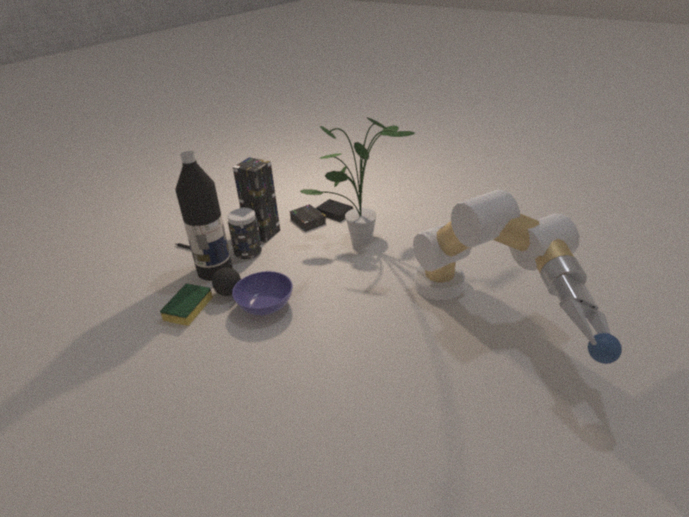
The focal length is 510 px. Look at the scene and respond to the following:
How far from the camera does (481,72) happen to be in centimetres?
259.8

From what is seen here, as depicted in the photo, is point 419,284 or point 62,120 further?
point 62,120

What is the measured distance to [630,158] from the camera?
1687mm

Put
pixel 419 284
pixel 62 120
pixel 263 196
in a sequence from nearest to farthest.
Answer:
1. pixel 419 284
2. pixel 263 196
3. pixel 62 120

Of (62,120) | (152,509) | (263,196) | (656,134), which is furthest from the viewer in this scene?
(62,120)

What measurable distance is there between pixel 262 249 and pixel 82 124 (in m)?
1.42

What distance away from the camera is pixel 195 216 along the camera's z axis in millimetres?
1134

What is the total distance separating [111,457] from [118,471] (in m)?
0.04

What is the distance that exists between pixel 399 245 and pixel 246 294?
41.8 centimetres

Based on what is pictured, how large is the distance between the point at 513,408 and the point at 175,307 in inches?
28.38

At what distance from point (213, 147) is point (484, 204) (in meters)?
1.31

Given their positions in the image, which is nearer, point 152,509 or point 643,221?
point 152,509

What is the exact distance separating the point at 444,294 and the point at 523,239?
0.793 ft

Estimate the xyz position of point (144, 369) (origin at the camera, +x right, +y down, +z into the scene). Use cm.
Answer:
(-39.6, 21.9, 100.4)

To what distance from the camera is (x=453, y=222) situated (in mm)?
968

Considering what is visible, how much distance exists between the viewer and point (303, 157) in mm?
1824

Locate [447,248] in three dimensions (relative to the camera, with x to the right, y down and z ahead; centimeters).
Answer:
(21.2, -2.0, 104.6)

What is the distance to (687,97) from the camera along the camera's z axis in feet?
7.03

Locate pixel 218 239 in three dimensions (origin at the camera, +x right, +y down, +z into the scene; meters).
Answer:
(-0.295, -0.045, 1.187)

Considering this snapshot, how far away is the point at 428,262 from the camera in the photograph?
1.09 meters

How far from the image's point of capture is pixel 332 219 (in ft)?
4.74

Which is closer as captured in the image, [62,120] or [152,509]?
[152,509]

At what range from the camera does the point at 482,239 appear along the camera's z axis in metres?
0.92
